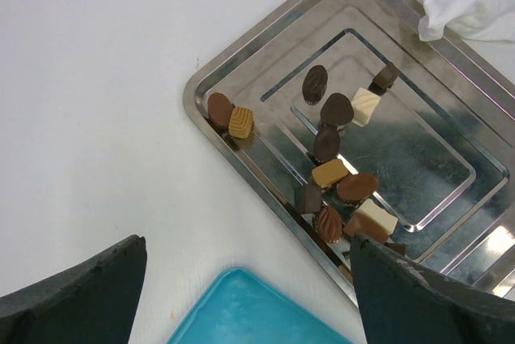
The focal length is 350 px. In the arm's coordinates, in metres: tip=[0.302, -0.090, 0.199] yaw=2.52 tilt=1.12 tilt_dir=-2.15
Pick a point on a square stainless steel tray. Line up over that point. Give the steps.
Square stainless steel tray: pixel (479, 166)
Going straight down, the gripper lands at: (265, 263)
Error right in the picture ≈ 0.206 m
Error up in the picture ≈ 0.089 m
Picture right, in the arm's axes = (cos(yaw), sin(yaw)) = (cos(2.52), sin(2.52)) = (-0.813, 0.582)
Picture up, in the arm's axes = (-sin(yaw), cos(yaw)) = (-0.582, -0.813)
Move = error right × picture right + error up × picture up = 0.206 × (-0.813, 0.582) + 0.089 × (-0.582, -0.813) = (-0.219, 0.048) m
New position = tip + move = (0.302, -0.090) + (-0.219, 0.048) = (0.083, -0.042) m
Length of the move = √((-0.219)² + 0.048²) = 0.224 m
Already lined up (within 0.02 m)? 0.224 ≥ 0.02, so no
